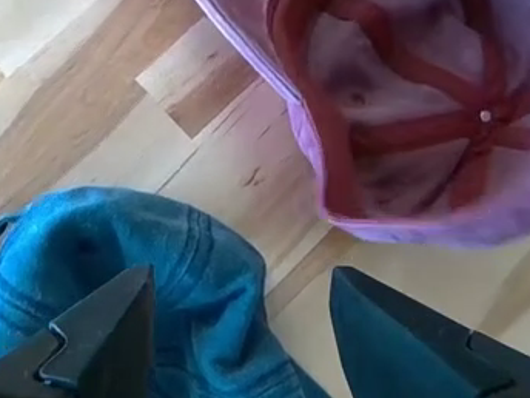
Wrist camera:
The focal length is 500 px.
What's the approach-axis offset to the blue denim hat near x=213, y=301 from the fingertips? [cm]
8.8 centimetres along the approach axis.
